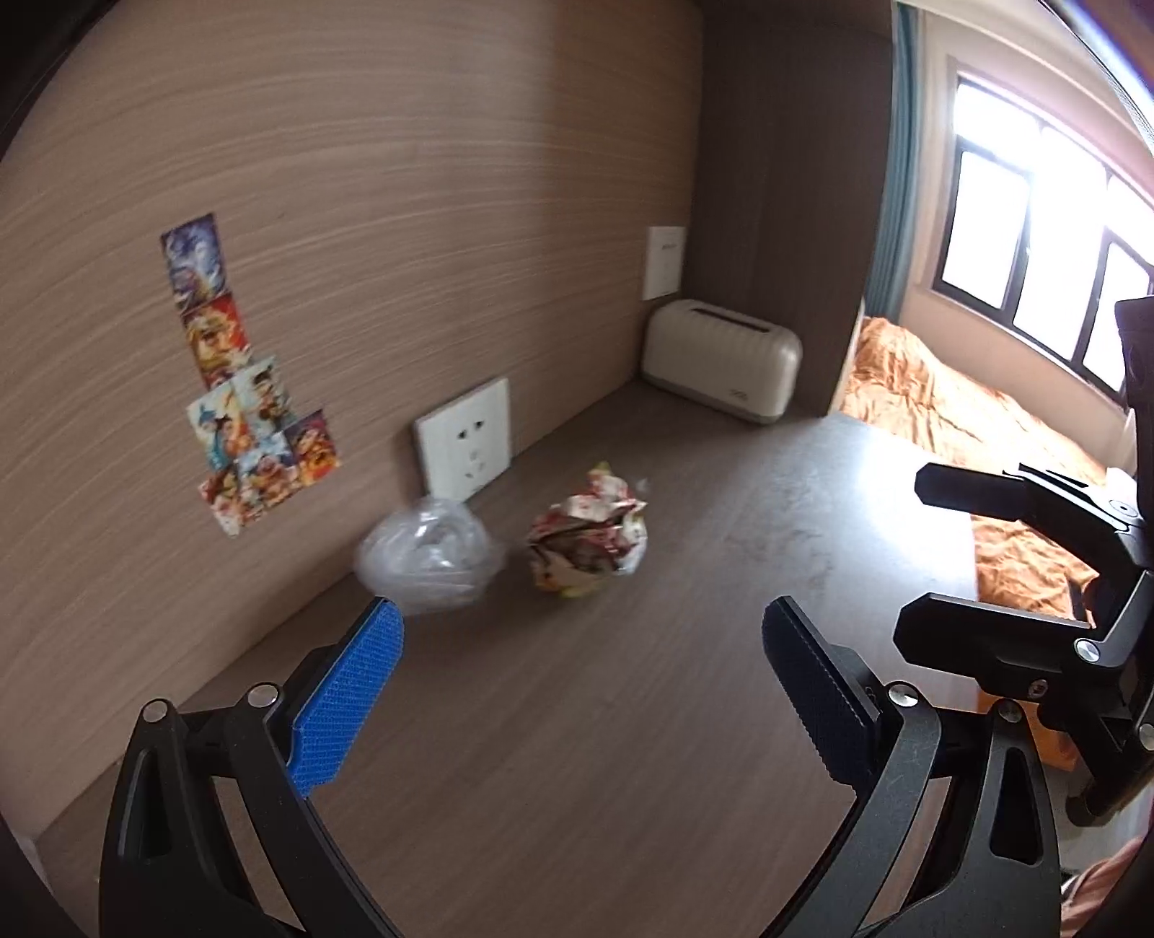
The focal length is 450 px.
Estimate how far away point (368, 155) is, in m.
0.161
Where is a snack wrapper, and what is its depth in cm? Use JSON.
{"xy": [591, 539], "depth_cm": 25.2}
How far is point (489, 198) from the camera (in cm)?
23.8
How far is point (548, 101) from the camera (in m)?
0.226
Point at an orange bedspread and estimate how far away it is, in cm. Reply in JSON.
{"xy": [899, 389], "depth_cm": 123.6}
